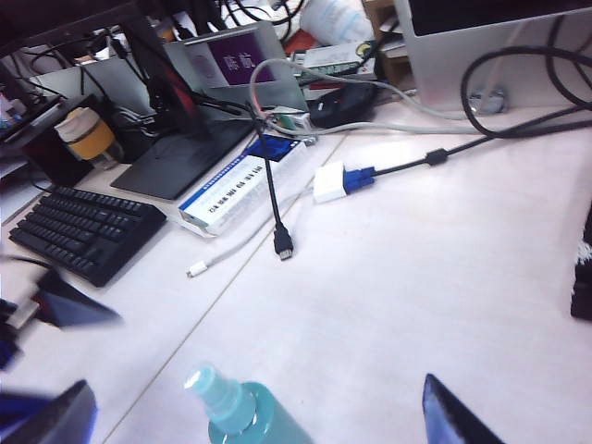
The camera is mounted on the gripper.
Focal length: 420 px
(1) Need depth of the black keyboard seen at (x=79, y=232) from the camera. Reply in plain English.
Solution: Maybe 65 centimeters.
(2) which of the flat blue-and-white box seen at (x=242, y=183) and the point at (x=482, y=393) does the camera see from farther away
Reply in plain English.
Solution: I think the flat blue-and-white box seen at (x=242, y=183).
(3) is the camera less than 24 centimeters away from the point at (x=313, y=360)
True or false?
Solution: False
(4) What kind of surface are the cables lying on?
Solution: A white or light-coloured desktop
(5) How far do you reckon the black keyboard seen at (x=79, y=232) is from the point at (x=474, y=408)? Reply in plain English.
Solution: Roughly 60 centimeters in a straight line.
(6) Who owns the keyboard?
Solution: The photo can't tell.
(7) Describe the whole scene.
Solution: A cluttered desk holds a black keyboard, a blue-and-white box, several cables and connectors, and electronic equipment toward the back. A translucent teal bottle is near the bottom of the view, with a mostly clear area of the desk beyond it. Parts of dark gripper-like objects show at the lower edges.
